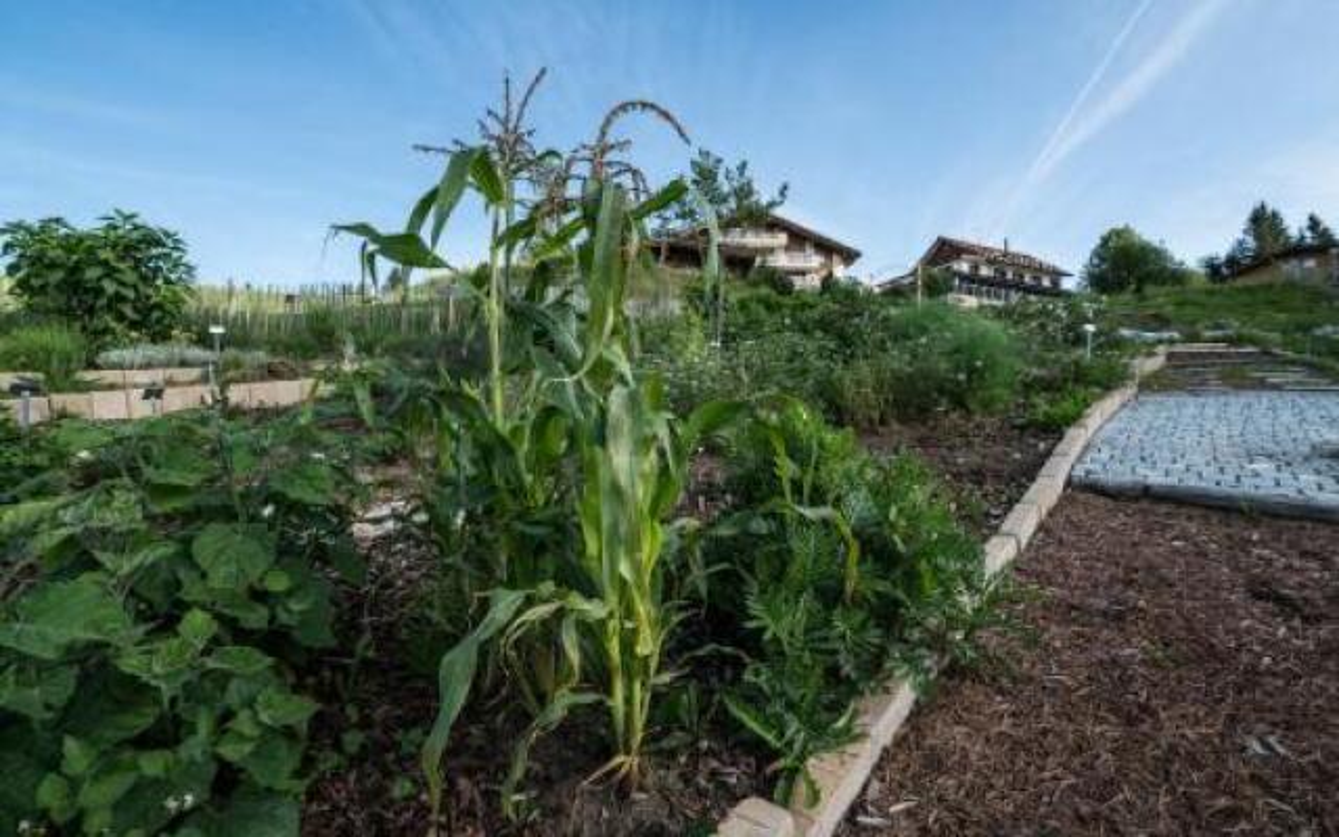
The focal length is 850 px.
- What's nearer the camera in this picture, the corn plant near <551, 438> or the green leaf near <461, 683>?
- The green leaf.
- What's the depth of point <214, 574> in this frame in cm?
- 199 centimetres.
- I want to know how far point <756, 687> is from the camera. Report lengths in cm.
- 252 centimetres.
- Which object, point <934, 591> or point <789, 691>, has more distance to the camera?
- Point <934, 591>.
- I'd like to know the distance between the corn plant near <551, 438> and the green leaf near <461, 683>. Report lengths in cm.
- 71 centimetres.
